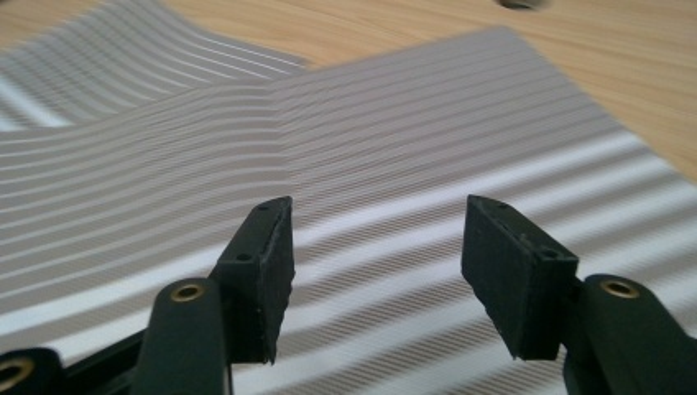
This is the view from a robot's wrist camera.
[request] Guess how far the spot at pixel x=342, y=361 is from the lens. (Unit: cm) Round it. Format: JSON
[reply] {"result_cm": 17}
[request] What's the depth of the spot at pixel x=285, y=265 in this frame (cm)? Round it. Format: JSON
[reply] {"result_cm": 9}
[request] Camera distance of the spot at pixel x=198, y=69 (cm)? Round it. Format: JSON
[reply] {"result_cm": 32}
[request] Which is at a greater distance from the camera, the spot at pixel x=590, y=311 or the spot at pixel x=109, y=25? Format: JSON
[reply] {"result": "spot at pixel x=109, y=25"}
